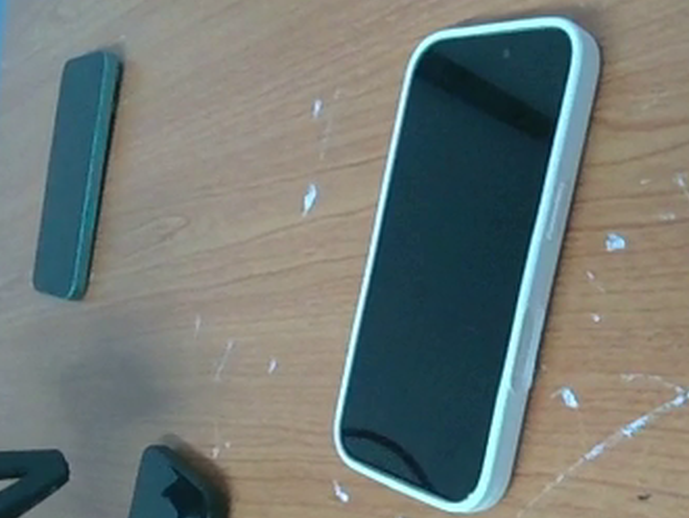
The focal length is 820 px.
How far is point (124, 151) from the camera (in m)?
0.462
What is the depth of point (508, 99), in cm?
24.9
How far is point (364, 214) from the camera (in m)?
0.310
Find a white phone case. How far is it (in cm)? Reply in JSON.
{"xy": [583, 67], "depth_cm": 23.3}
